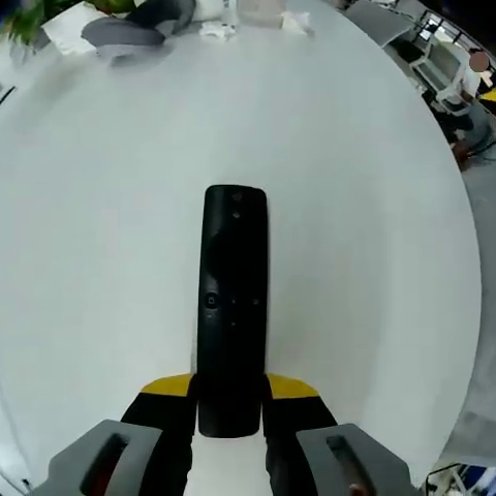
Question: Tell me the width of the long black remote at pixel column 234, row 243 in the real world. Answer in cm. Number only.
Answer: 3.4

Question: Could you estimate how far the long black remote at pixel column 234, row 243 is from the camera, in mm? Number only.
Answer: 110

